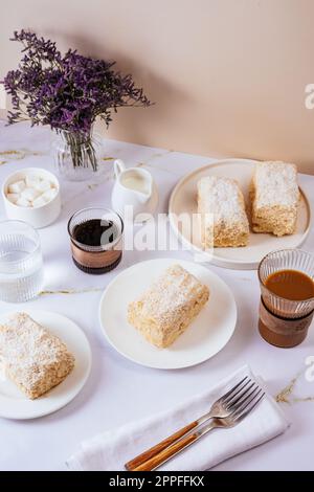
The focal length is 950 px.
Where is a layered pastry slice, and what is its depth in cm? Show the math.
Pixel: (167, 306)
Opposite edges: (141, 334), (195, 277)
Span in the image = √((195 − 141)² + (334 − 277)²) = 79 px
True span ≈ 10.1 cm
Distance from the camera = focal length × true span / span in the image = 950 × 10.1 / 79 = 121.5 cm
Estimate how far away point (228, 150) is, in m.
1.479
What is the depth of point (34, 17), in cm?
139.8
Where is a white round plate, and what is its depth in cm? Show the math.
Pixel: (255, 240)
Opposite edges: (175, 186), (296, 247)
Span in the image = √((296 − 175)² + (247 − 186)²) = 136 px
True span ≈ 19.8 cm
Distance from the camera = focal length × true span / span in the image = 950 × 19.8 / 136 = 138.3 cm
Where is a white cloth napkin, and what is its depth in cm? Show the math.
Pixel: (172, 422)
Opposite edges: (67, 462), (283, 414)
Span in the image = √((283 − 67)² + (462 − 414)²) = 221 px
True span ≈ 26.5 cm
Distance from the camera = focal length × true span / span in the image = 950 × 26.5 / 221 = 113.9 cm
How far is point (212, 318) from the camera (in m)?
1.272
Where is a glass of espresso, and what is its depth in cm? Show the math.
Pixel: (96, 240)
Opposite edges: (93, 207), (98, 273)
Span in the image = √((98 − 93)² + (273 − 207)²) = 66 px
True span ≈ 9.1 cm
Distance from the camera = focal length × true span / span in the image = 950 × 9.1 / 66 = 131.0 cm
